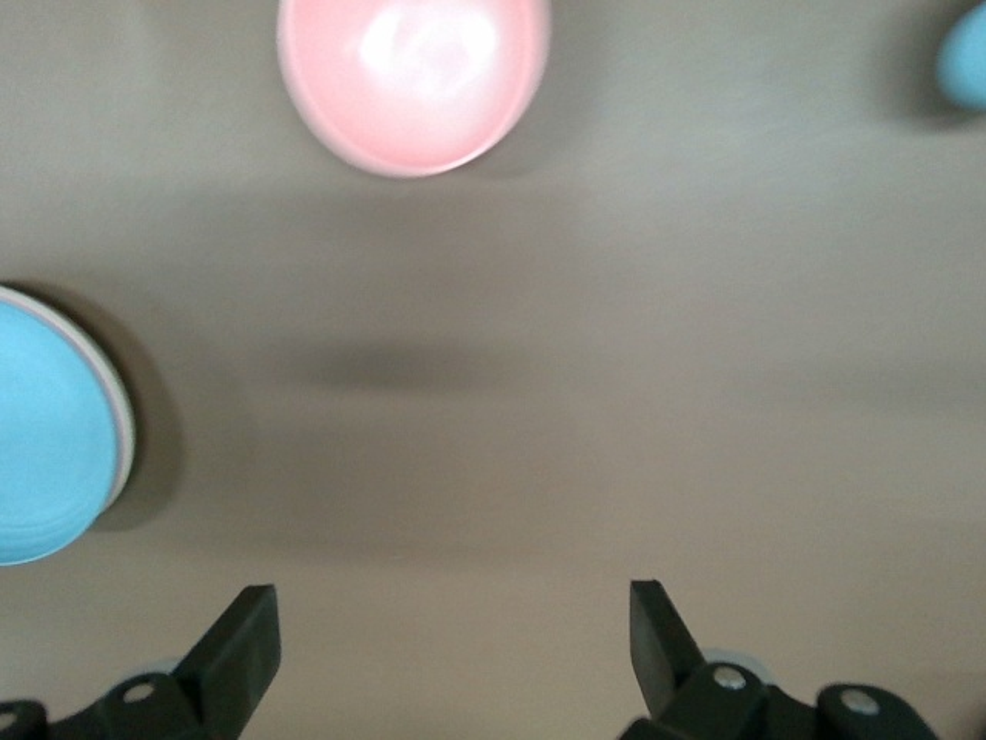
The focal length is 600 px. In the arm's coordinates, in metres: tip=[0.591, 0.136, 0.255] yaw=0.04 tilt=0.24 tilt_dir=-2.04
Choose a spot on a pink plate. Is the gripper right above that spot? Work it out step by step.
Pink plate: pixel (409, 85)
Spot straight below the gripper: (520, 339)
Offset right in the image ≈ -0.066 m
Offset up in the image ≈ 0.159 m
Image right, in the arm's axes = (cos(yaw), sin(yaw)) = (cos(0.04), sin(0.04)) = (0.999, 0.040)
Image up, in the arm's axes = (-sin(yaw), cos(yaw)) = (-0.040, 0.999)
Move = offset right × image right + offset up × image up = -0.066 × (0.999, 0.040) + 0.159 × (-0.040, 0.999) = (-0.072, 0.156) m
Target = tip + move = (0.591, 0.136) + (-0.072, 0.156) = (0.519, 0.292) m
Length of the move = √((-0.072)² + 0.156²) = 0.172 m
Lined up (within 0.02 m)? 0.172 ≥ 0.02, so no
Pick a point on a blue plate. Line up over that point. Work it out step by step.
Blue plate: pixel (59, 412)
Spot straight below the gripper: (520, 339)
Offset right in the image ≈ -0.326 m
Offset up in the image ≈ -0.049 m
Image right, in the arm's axes = (cos(yaw), sin(yaw)) = (cos(0.04), sin(0.04)) = (0.999, 0.040)
Image up, in the arm's axes = (-sin(yaw), cos(yaw)) = (-0.040, 0.999)
Move = offset right × image right + offset up × image up = -0.326 × (0.999, 0.040) + (-0.049) × (-0.040, 0.999) = (-0.324, -0.062) m
Target = tip + move = (0.591, 0.136) + (-0.324, -0.062) = (0.267, 0.074) m
Length of the move = √((-0.324)² + (-0.062)²) = 0.330 m
Lined up before moving (within 0.02 m)? 0.330 ≥ 0.02, so no
